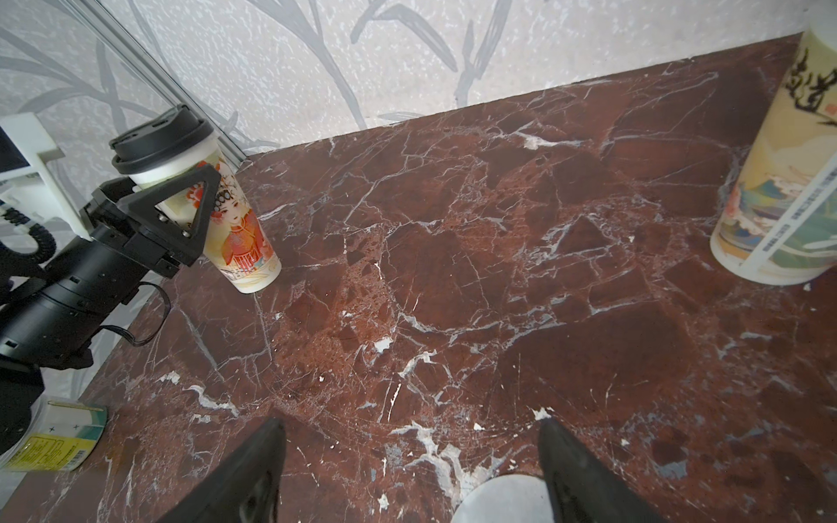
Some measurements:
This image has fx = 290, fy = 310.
- Gripper needs to face the black lid seen at (146, 146). What's the shift across and up/down? Reply in plain English.
- To face the black lid seen at (146, 146) head-on, the hand should translate 0.228 m left and 0.060 m up.
- For alignment with the cup seen at (172, 144), would you move the gripper left or right? Reply in plain English.
- Relative to the end effector, the cup seen at (172, 144) falls on the left.
- Estimate how much forward motion is left before the fingertips draw even with the black lid seen at (146, 146). Reply in plain English.
- Along the tool axis, the black lid seen at (146, 146) sits beyond the tool tip by 0.204 m.
- Find how much the cup seen at (172, 144) is above or below the end effector axis, per the wrist camera. Reply in plain English.
- According to the wrist camera, the cup seen at (172, 144) sits relative to the claw's center line at 0.060 m up.
- How far back from the lens is the cup seen at (172, 144)? Reply in plain English.
- The distance from the camera to the cup seen at (172, 144) is 0.261 m.
